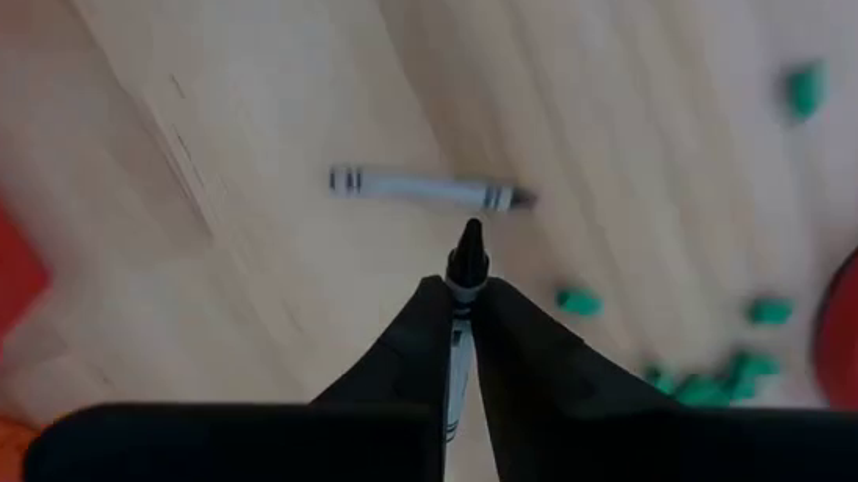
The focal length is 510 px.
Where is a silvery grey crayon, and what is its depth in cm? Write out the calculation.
Pixel: (357, 182)
Endpoints: (329, 179), (535, 199)
Size in pixels = √((535 − 329)² + (199 − 179)²) = 207 px
True size ≈ 9.2 cm
Distance = focal length × true size ÷ size in pixels = 510 × 9.2 ÷ 207 = 22.7 cm
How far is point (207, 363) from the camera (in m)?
0.248
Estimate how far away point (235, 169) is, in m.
0.223
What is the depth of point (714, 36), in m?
0.210
